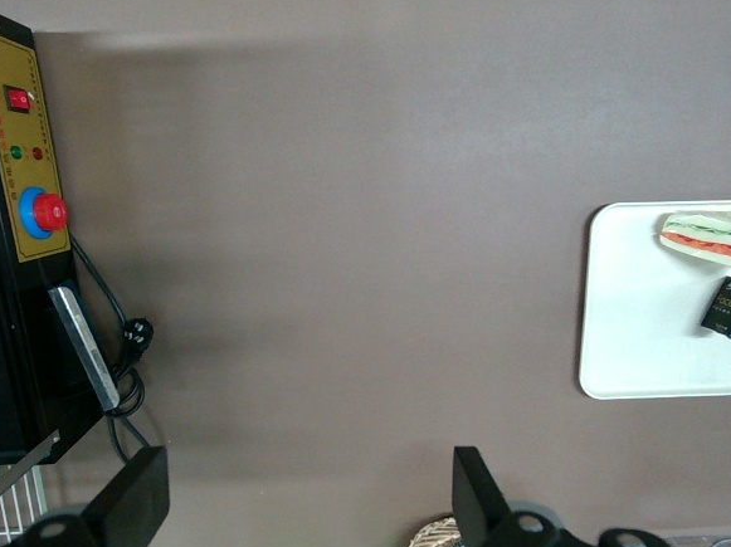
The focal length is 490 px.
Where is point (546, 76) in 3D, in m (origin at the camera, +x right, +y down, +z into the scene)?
(0.210, -0.229, 0.567)

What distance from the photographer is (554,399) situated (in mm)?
647

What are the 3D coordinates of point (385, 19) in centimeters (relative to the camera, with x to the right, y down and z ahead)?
(2.3, -28.7, 55.2)

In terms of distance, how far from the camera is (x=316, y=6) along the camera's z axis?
0.55 m

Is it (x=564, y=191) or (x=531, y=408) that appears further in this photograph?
(x=531, y=408)

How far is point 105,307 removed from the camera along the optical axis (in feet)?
1.99

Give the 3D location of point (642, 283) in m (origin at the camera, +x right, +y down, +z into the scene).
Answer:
(0.348, 0.013, 0.614)

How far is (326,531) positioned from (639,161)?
24.95 inches

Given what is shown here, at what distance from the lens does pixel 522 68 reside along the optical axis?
1.853 feet

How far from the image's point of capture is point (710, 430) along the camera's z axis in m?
0.66

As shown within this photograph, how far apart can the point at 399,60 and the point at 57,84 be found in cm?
39.3

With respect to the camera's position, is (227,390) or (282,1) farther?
(227,390)

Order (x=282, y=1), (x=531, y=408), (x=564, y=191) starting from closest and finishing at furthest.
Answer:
1. (x=282, y=1)
2. (x=564, y=191)
3. (x=531, y=408)

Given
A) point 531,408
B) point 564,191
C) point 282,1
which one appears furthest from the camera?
point 531,408

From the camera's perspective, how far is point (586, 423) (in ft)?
2.15

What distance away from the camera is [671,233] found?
1.875 ft

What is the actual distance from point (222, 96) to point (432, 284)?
336 mm

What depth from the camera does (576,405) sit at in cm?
64.9

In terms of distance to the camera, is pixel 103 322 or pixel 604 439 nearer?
pixel 103 322

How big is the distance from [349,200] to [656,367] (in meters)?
0.46

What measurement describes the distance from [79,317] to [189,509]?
0.32 metres

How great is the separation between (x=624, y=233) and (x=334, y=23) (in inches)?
16.79

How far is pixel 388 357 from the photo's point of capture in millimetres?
630
